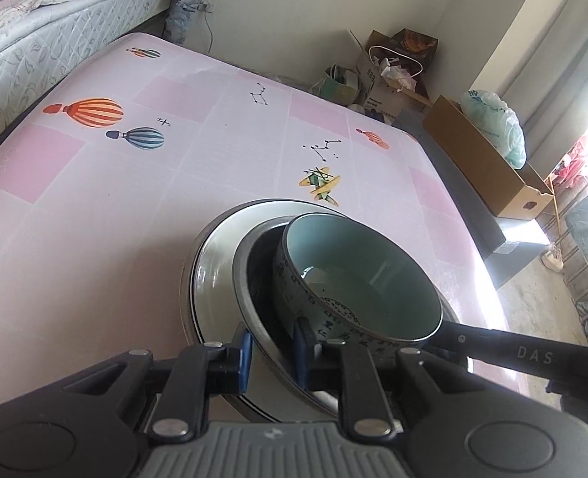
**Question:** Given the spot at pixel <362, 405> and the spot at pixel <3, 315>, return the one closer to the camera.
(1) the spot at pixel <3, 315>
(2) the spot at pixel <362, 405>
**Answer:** 2

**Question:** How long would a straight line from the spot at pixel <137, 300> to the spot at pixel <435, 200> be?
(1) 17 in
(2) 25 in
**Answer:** 1

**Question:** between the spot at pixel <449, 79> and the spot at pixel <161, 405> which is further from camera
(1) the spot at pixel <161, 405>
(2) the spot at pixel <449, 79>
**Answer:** 2

